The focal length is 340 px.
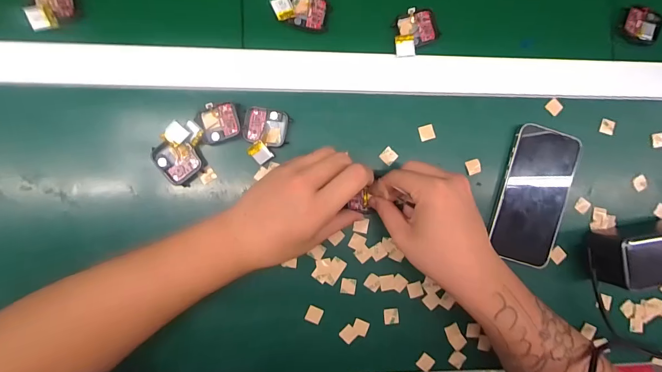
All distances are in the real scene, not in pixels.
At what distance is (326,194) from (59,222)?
0.903ft

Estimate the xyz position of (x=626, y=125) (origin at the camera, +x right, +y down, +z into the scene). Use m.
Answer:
(0.331, -0.068, 0.381)

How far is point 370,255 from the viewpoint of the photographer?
0.36m

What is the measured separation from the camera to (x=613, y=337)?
14.58 inches

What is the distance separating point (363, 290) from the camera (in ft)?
1.18

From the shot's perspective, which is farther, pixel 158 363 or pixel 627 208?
pixel 627 208

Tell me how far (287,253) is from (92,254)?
0.694 feet

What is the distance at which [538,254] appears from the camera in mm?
366

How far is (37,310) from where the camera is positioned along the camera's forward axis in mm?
273

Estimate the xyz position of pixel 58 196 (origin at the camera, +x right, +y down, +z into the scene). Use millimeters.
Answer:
(-266, 10, 332)

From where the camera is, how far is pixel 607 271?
1.142 feet

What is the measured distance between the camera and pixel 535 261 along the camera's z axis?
36.7 centimetres

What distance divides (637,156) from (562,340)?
24.3 cm

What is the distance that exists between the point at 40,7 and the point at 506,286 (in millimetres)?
493

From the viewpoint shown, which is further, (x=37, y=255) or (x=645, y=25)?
(x=645, y=25)

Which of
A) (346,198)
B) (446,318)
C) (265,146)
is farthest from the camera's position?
(446,318)

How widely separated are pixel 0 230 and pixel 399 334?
412 mm

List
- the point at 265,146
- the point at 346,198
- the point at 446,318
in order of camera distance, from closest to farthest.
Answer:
1. the point at 346,198
2. the point at 265,146
3. the point at 446,318

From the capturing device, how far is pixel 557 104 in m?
0.37

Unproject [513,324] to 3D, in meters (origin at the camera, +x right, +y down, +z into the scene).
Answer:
(0.151, 0.115, 0.281)

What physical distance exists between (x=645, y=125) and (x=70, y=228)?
0.63 metres

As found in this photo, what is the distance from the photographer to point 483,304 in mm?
279

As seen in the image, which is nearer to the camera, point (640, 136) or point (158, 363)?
point (158, 363)
